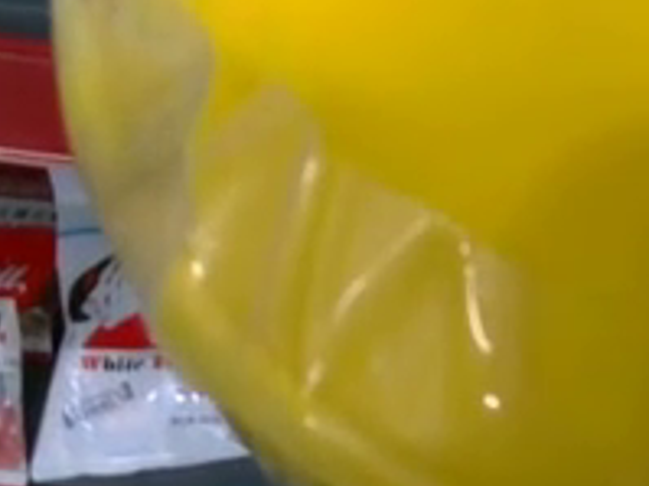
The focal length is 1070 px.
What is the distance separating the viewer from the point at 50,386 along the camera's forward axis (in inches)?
29.24

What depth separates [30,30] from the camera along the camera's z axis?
1.150ft

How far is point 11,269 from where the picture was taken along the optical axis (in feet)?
2.532

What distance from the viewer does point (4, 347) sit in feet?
2.462

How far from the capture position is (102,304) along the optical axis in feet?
2.452

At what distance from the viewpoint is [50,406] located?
737mm

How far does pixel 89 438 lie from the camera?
2.380 ft
